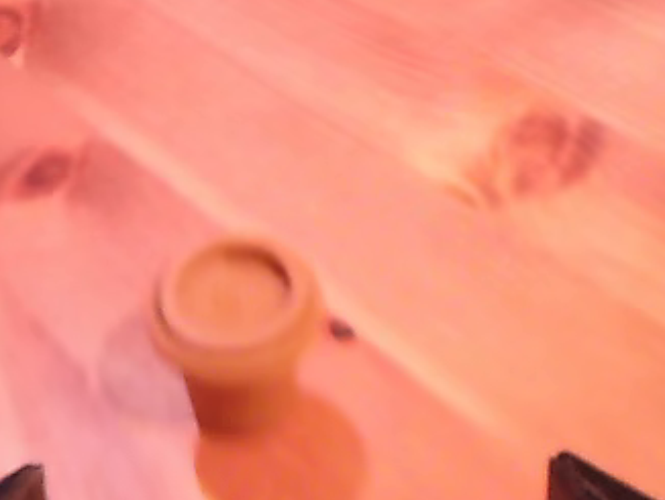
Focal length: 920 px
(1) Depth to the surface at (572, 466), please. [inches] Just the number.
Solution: 5
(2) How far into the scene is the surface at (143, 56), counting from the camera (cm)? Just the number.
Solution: 25
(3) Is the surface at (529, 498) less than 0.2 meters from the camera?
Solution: Yes.
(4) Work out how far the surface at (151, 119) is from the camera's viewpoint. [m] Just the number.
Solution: 0.23
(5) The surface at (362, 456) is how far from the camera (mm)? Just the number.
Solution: 167
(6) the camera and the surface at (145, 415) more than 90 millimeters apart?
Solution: Yes.
